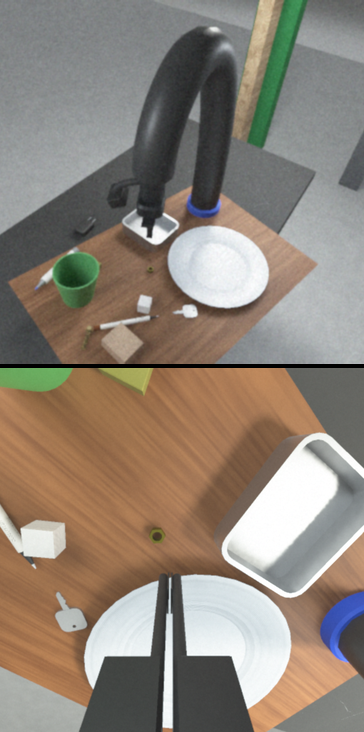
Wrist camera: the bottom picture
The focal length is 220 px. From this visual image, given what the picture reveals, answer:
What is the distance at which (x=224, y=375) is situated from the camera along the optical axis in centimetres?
16.1

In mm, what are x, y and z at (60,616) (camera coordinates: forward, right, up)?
(229, -123, -68)

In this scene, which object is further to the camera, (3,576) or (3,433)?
(3,576)

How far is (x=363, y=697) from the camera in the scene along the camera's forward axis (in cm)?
33.1

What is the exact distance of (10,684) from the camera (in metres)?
1.307

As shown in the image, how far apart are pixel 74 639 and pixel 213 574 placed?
6.55 inches

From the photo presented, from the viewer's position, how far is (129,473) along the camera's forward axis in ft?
0.598

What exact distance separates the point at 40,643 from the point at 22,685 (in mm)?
1499

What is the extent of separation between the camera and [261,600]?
228 mm

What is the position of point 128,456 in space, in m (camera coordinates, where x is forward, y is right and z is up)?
(0.177, -0.043, 0.075)

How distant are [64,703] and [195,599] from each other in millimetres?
1667

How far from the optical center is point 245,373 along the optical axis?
16.2 cm

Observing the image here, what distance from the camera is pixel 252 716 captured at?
32.6 centimetres

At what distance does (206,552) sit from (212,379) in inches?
5.45

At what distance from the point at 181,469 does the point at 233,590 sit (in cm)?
12.3

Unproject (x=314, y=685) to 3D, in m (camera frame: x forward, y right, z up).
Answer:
(0.311, 0.181, -0.183)

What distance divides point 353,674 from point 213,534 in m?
0.288

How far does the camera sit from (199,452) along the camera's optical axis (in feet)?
0.593

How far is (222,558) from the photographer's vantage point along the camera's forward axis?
22.1 cm
